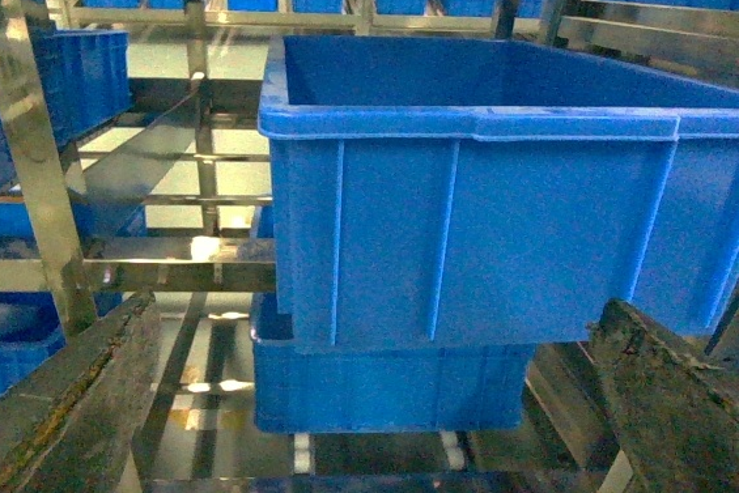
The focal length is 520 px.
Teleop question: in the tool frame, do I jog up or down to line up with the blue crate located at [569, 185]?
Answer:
Down.
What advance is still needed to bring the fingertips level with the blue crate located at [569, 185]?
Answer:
20.1 centimetres.
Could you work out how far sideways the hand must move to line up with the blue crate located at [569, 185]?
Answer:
13.5 centimetres right.
